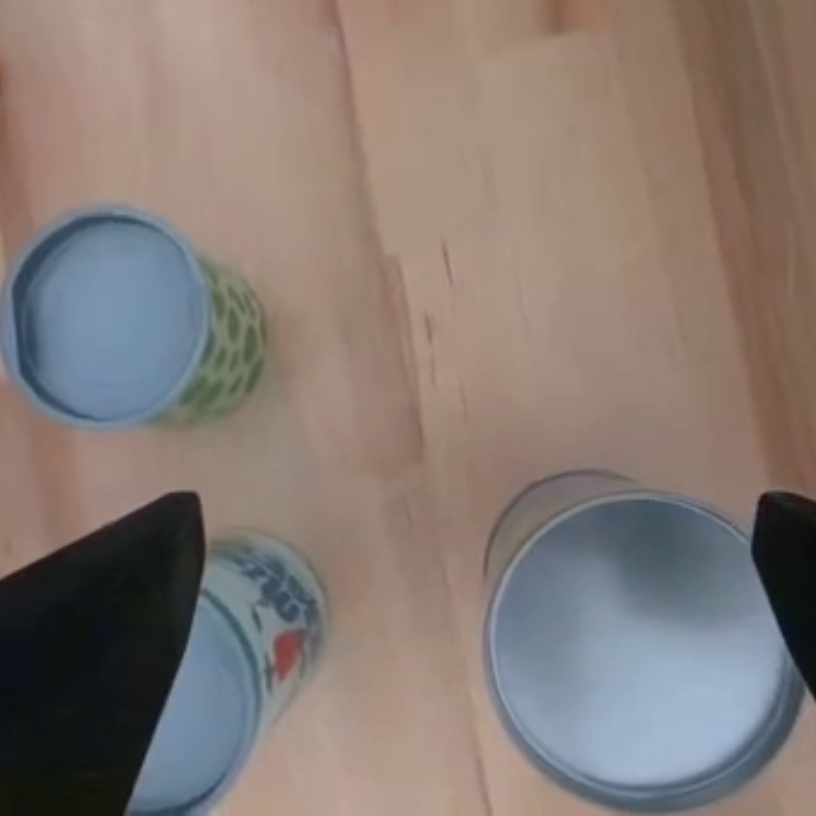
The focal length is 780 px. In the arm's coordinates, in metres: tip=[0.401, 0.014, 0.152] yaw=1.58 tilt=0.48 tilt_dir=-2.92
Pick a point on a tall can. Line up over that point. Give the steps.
Tall can: at (259, 624)
Spot straight below the gripper: (496, 489)
Error right in the image ~ -0.061 m
Error up in the image ~ -0.033 m
Image right, in the arm's axes = (cos(yaw), sin(yaw)) = (cos(1.58), sin(1.58)) = (-0.009, 1.000)
Image up, in the arm's axes = (-sin(yaw), cos(yaw)) = (-1.000, -0.009)
Move = error right * image right + error up * image up = -0.061 * (-0.009, 1.000) + (-0.033) * (-1.000, -0.009) = (0.034, -0.061) m
Target = tip + move = (0.401, 0.014) + (0.034, -0.061) = (0.435, -0.047) m
Length of the move = sqrt(0.034**2 + (-0.061)**2) = 0.070 m
Lined up already (within 0.02 m)? 0.070 >= 0.02, so no
